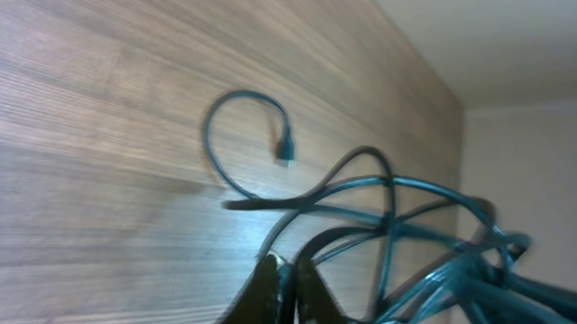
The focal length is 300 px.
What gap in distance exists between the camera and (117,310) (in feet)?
0.827

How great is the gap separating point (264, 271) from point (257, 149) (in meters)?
0.286

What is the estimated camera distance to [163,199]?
0.922ft

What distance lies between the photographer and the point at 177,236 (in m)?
0.289

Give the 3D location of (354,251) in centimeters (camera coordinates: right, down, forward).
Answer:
(11.0, 15.0, 50.3)

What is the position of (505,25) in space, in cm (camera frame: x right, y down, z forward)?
(41.7, -26.2, 57.1)

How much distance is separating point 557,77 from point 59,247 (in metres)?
0.986

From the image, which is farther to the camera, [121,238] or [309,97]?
[309,97]

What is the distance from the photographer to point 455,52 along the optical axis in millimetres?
673

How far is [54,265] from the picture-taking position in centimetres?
22.2

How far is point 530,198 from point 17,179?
1.028 meters

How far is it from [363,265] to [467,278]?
357 millimetres

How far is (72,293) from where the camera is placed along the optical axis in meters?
0.230

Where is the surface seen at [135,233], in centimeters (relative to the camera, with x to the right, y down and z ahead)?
(-13.4, 6.3, 26.2)

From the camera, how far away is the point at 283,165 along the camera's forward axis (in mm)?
389

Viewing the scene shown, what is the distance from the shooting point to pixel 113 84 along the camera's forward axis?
0.252m

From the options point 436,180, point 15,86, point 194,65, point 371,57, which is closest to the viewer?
point 15,86

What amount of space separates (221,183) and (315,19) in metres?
0.278

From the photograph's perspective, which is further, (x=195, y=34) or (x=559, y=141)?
(x=559, y=141)

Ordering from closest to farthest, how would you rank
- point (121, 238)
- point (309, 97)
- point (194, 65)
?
point (121, 238), point (194, 65), point (309, 97)

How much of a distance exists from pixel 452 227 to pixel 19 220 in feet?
3.085

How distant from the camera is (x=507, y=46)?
0.630 m

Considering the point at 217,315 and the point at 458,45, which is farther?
the point at 458,45
